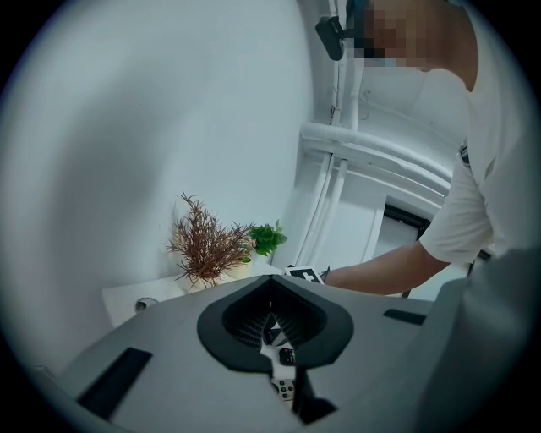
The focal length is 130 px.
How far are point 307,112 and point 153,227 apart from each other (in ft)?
5.452

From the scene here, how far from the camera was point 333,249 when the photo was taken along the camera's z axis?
1.347 m

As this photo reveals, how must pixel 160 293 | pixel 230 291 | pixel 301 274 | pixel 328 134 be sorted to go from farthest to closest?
1. pixel 328 134
2. pixel 160 293
3. pixel 301 274
4. pixel 230 291

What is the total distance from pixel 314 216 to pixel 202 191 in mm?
1128

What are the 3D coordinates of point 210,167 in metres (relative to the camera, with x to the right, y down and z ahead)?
(-0.205, -0.166, 0.412)

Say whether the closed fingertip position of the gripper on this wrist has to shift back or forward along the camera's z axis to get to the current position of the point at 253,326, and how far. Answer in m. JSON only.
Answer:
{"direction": "back", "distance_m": 0.032}

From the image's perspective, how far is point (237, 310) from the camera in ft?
0.217

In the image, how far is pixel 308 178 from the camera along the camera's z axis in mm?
1579

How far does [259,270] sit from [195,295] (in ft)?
2.237

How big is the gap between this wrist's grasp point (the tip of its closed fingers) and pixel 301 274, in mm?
134

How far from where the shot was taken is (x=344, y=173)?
4.151 feet

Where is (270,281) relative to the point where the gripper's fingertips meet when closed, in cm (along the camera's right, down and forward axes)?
(-0.7, 0.1, -1.1)

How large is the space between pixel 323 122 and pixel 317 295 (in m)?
2.028

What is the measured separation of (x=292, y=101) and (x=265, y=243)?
105.5cm

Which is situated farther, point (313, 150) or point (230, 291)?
point (313, 150)

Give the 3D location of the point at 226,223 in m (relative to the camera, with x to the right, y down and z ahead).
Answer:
(-0.204, 0.042, 0.586)

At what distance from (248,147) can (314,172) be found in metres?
1.243

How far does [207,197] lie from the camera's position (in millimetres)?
441

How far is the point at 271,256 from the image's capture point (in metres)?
1.586

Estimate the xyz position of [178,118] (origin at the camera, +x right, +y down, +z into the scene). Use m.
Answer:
(-0.239, -0.255, 0.248)

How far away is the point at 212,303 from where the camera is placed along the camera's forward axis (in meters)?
0.064

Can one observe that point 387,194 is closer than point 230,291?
No

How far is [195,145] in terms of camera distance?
32.9 centimetres

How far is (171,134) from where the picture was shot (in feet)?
0.822

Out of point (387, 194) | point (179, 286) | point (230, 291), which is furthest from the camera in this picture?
point (387, 194)

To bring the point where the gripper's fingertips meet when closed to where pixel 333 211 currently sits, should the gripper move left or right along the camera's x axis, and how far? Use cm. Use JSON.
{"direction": "right", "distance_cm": 65.2}

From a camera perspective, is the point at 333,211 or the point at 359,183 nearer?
the point at 333,211
